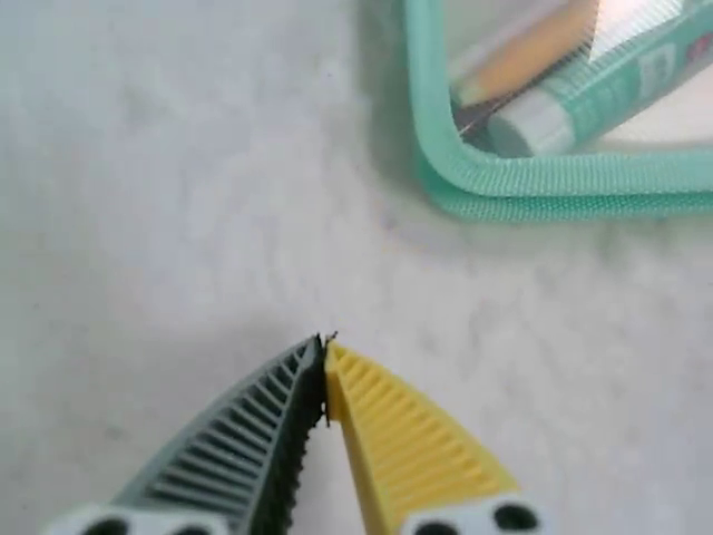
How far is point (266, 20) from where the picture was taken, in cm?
I'd estimate 19.1 centimeters.

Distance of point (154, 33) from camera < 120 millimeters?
no

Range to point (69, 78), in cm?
The camera is 19.6 centimeters from point (69, 78).

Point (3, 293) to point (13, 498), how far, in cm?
It's about 7.3 centimeters.

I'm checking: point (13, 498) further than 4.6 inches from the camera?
yes

